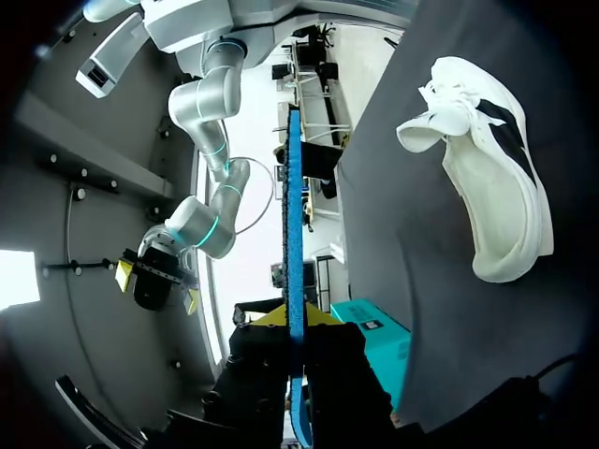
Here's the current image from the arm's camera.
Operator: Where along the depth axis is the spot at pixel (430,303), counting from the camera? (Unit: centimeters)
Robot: 31.4 centimeters
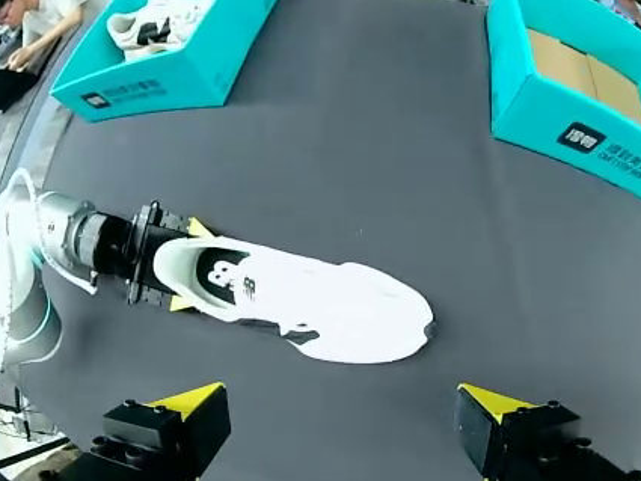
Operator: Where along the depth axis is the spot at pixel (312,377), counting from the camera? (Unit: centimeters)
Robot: 35.1 centimeters
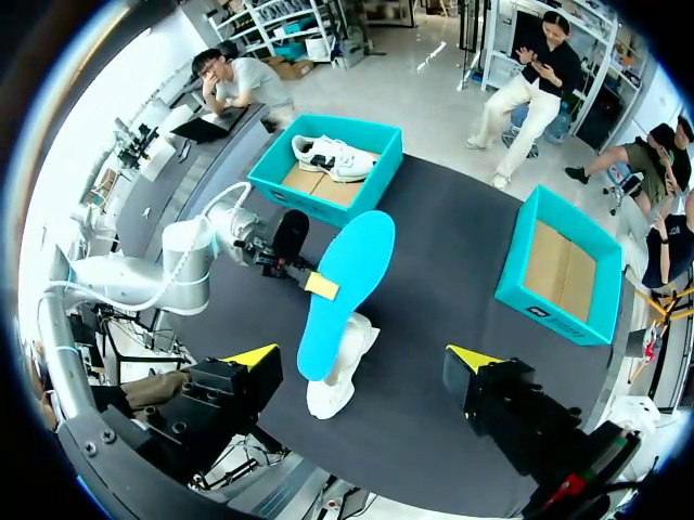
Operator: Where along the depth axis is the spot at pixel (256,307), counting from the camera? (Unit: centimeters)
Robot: 62.1 centimeters
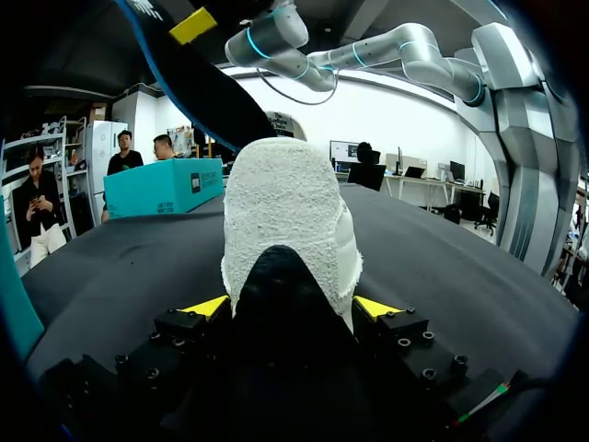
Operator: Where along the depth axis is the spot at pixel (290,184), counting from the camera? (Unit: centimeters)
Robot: 7.6 centimeters
